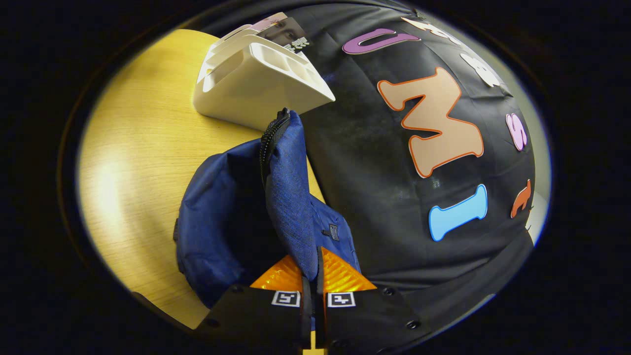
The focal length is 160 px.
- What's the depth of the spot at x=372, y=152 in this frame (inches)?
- 18.3 in.
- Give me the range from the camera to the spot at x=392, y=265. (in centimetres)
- 50.8 cm.
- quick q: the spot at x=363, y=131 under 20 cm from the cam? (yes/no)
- No.
